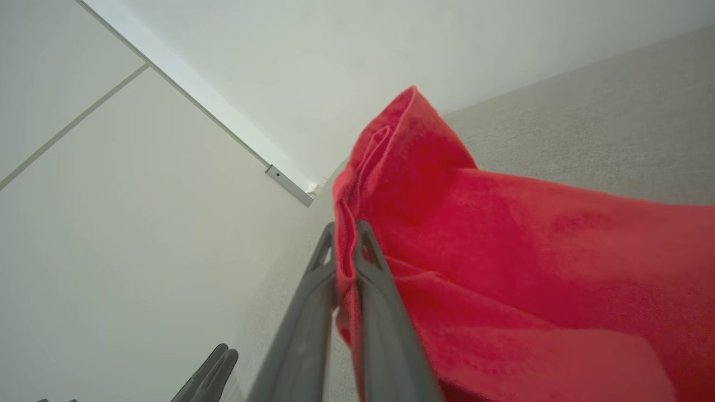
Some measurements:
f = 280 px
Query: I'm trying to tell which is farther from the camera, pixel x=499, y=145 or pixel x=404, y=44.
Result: pixel x=404, y=44
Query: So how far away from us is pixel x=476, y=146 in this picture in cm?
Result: 31
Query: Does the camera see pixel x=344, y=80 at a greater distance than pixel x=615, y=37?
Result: yes
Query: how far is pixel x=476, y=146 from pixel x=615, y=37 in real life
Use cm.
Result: 28
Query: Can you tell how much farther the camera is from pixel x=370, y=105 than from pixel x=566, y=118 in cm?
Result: 42
